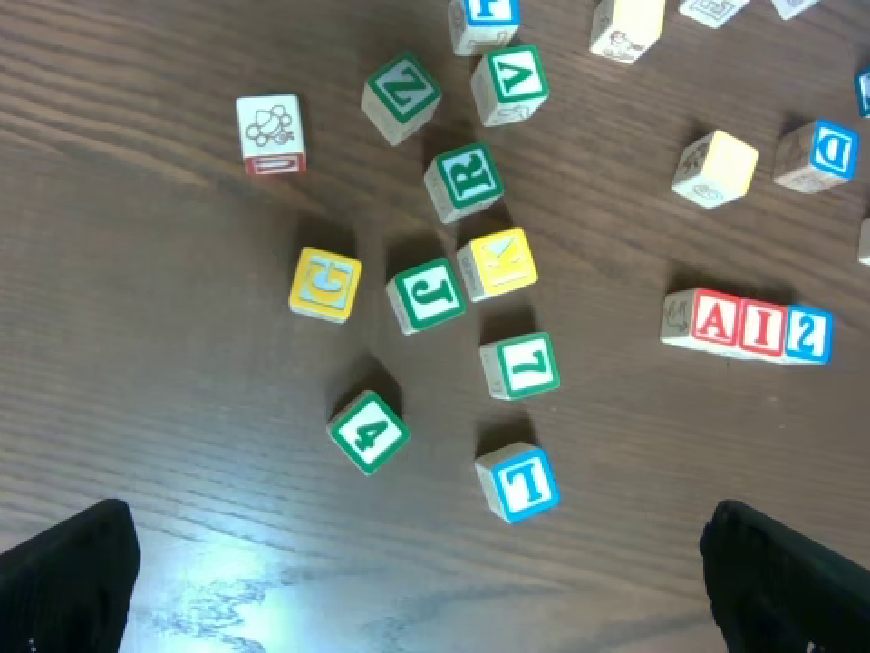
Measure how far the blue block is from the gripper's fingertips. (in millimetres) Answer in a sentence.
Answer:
The gap between the jaw tips and the blue block is about 213 millimeters.
